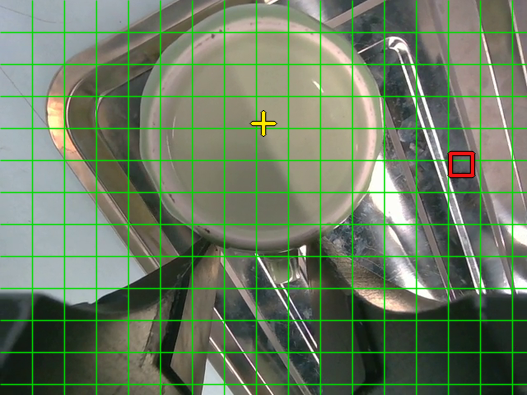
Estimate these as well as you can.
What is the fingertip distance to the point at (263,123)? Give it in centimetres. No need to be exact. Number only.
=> 6
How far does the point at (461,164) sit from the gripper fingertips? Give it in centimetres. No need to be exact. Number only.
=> 14
